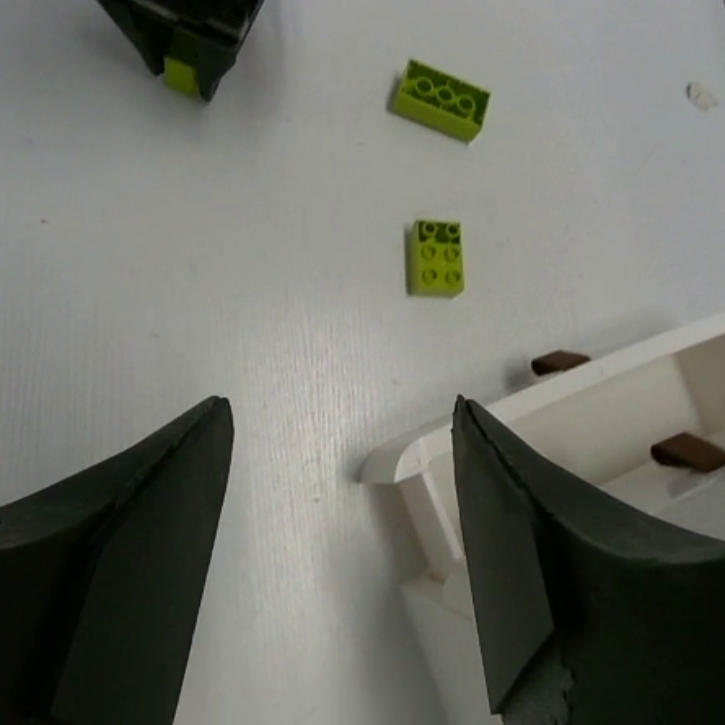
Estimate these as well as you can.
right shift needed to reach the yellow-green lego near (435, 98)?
Yes.
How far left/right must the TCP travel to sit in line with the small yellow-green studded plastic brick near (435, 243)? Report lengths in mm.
Right 49 mm.
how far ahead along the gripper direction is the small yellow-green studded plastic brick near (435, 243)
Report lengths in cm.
23.9 cm.
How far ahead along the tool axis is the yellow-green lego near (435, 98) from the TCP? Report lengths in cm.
33.6 cm.
